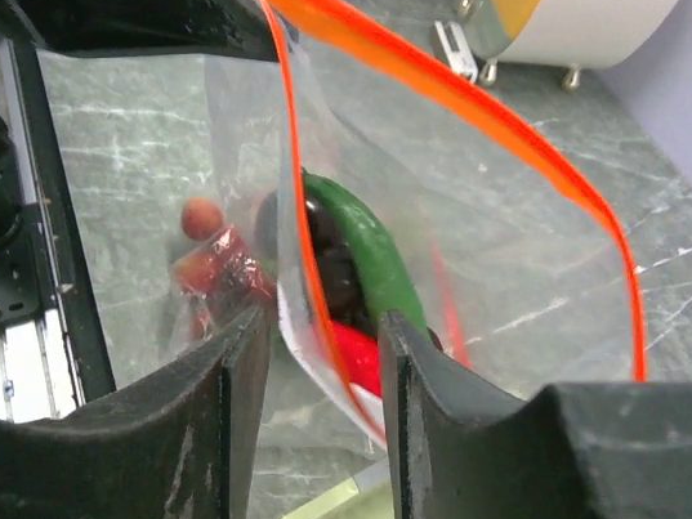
Need to know how much deeper the spot at pixel <614, 8> is than the spot at pixel <469, 511>. Give it in centimetres. Answer in JSON.
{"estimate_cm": 48.5}

How far back from the lens is the spot at pixel <150, 366>? Give it in centimetres. Answer in JSON.
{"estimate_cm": 41.7}

For this image, determine the depth of the spot at pixel <643, 240>. Give it in centimetres. Answer in JSON.
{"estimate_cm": 58.2}

I'm wondering how far the spot at pixel <469, 511> is from the spot at pixel <614, 8>. Give it in centimetres. Answer in JSON.
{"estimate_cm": 63.5}

